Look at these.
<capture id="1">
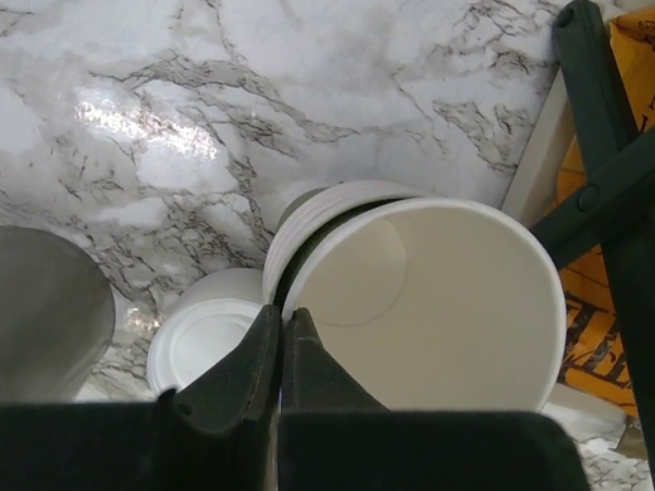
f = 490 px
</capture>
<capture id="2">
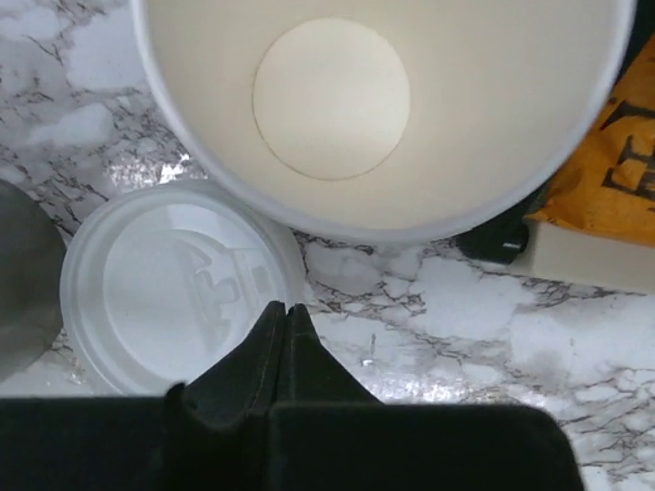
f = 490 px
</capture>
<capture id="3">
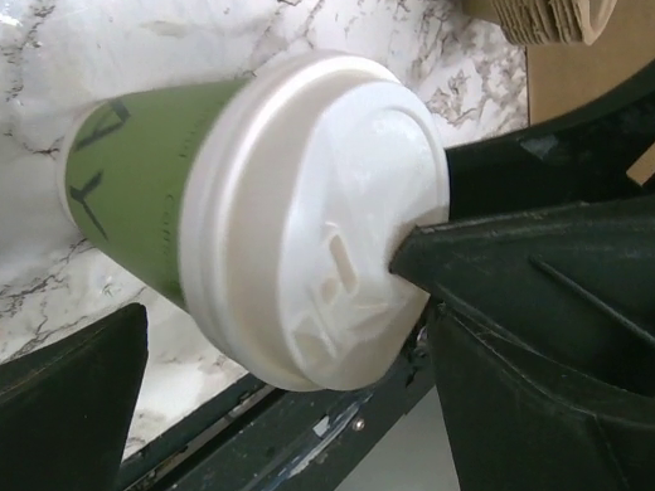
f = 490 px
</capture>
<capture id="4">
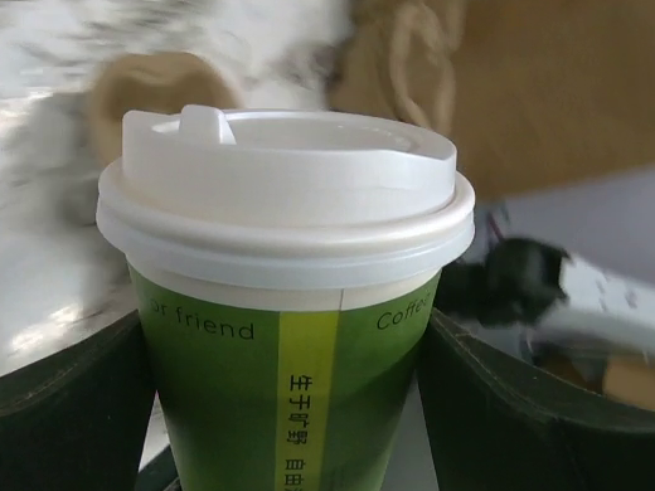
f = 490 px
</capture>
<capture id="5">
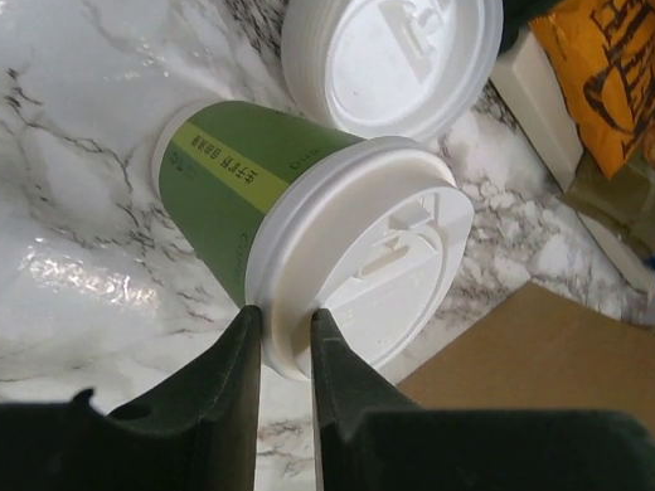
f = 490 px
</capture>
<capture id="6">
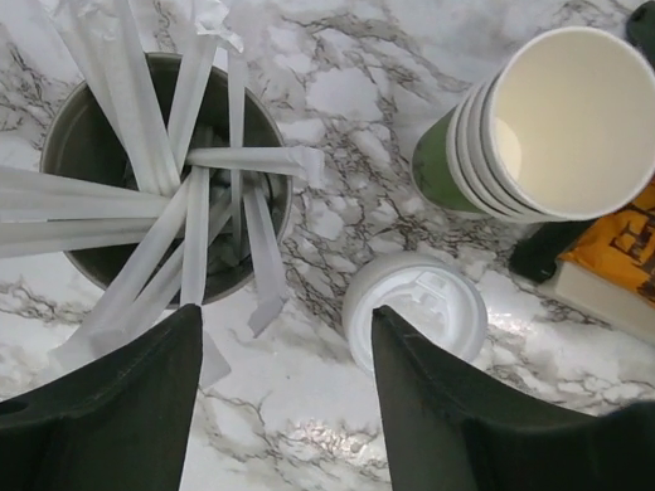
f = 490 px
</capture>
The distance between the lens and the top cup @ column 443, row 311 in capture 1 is 0.200 m.
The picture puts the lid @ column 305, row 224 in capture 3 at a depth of 0.103 m.
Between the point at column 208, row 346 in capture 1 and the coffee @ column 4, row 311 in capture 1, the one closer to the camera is the coffee @ column 4, row 311 in capture 1.
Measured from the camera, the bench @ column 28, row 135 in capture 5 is 0.189 m away.
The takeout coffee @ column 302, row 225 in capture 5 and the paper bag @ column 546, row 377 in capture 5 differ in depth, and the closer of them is the takeout coffee.
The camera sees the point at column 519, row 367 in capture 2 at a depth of 0.268 m.
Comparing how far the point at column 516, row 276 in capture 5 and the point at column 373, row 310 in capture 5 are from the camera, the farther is the point at column 516, row 276 in capture 5.
